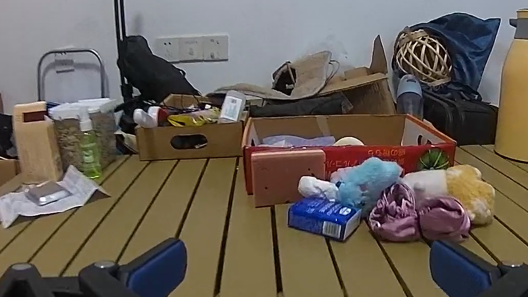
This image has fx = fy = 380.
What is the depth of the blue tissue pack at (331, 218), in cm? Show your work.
Real size ≈ 8.1 cm
Endpoints: (289, 207), (357, 226)
Size in the image = √((357 - 289)² + (226 - 207)²) = 71 px
Depth = focal length × real size / size in the image = 380 × 8.1 / 71 = 43.4 cm
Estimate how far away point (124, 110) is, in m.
0.891
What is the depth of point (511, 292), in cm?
7.8
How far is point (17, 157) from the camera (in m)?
0.738
